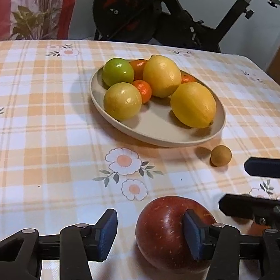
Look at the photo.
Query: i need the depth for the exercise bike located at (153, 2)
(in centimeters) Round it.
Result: ~117 centimeters
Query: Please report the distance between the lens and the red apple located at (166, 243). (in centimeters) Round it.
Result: ~14 centimeters
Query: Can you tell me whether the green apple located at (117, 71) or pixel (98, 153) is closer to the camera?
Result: pixel (98, 153)
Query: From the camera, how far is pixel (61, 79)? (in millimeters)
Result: ~350 millimeters
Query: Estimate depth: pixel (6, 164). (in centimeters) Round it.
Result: ~22 centimeters
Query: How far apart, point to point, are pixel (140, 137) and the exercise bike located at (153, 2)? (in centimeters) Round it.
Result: ~118 centimeters
